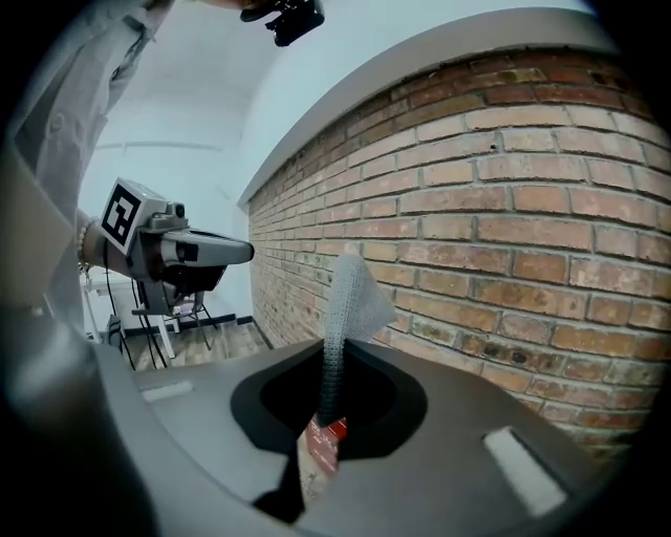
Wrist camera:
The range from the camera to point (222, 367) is 53 mm.
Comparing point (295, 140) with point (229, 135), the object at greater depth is point (229, 135).
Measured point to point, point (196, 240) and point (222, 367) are 156 mm apart.
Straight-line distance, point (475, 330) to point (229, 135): 2683 mm.
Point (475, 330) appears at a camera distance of 245 mm.
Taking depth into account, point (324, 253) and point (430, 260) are 384 mm apart.
